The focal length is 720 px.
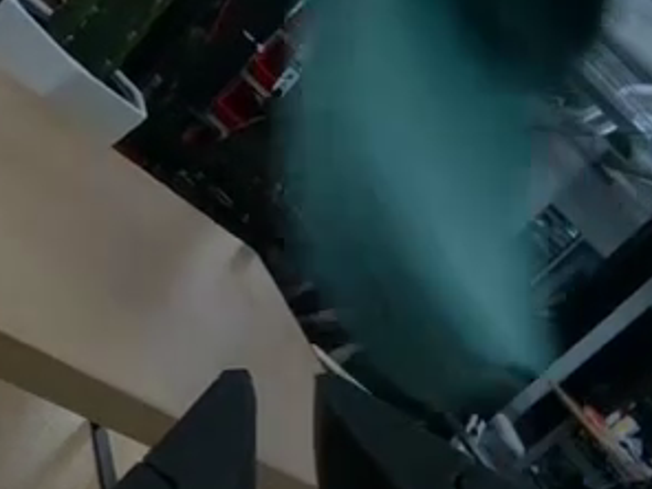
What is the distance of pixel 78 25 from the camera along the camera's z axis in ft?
1.73

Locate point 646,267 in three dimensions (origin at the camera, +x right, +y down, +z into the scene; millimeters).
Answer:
(338, 27, 820)

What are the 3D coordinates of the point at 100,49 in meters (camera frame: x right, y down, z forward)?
(-0.173, -0.150, 0.536)

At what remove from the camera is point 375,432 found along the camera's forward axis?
0.08 metres

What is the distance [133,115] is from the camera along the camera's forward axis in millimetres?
539

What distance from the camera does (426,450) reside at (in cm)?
7.8

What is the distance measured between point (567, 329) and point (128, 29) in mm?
576

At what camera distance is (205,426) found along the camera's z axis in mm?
82

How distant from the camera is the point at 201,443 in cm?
7.6

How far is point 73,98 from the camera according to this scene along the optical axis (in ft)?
1.64

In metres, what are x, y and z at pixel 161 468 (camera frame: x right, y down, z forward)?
(-0.017, 0.023, 0.071)

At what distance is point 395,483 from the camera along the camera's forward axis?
0.07 metres

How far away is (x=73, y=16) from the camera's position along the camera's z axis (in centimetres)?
52.9
